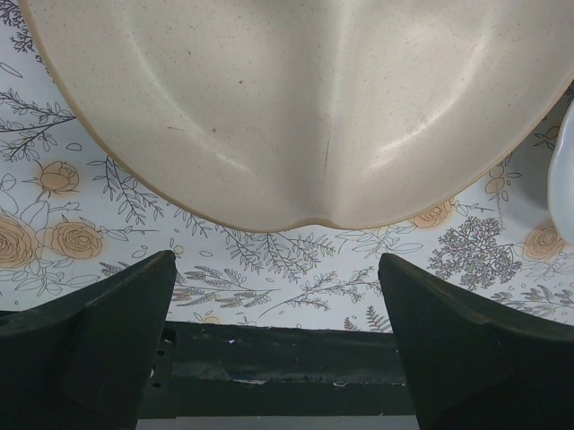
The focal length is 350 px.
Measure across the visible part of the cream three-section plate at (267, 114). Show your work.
True span ≈ 19.4 cm
Opposite edges: (77, 115), (543, 115)
Span in the image = 543 - 77 = 466 px
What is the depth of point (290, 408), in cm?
32.6
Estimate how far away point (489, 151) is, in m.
0.165
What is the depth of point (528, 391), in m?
0.061
